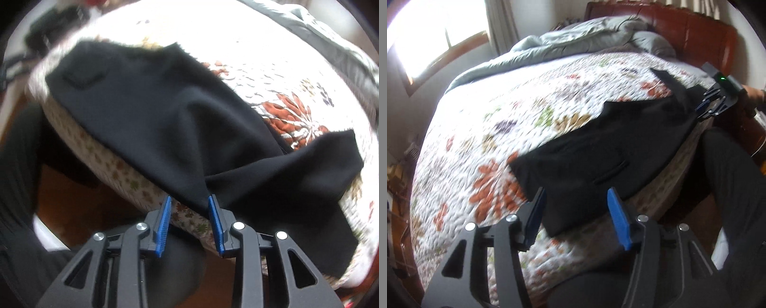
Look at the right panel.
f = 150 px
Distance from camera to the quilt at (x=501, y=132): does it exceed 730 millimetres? No
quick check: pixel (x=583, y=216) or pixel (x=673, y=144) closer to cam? pixel (x=583, y=216)
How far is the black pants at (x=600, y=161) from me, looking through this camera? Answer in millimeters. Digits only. 274
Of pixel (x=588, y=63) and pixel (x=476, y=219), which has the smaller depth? pixel (x=476, y=219)
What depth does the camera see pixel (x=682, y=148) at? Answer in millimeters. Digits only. 299
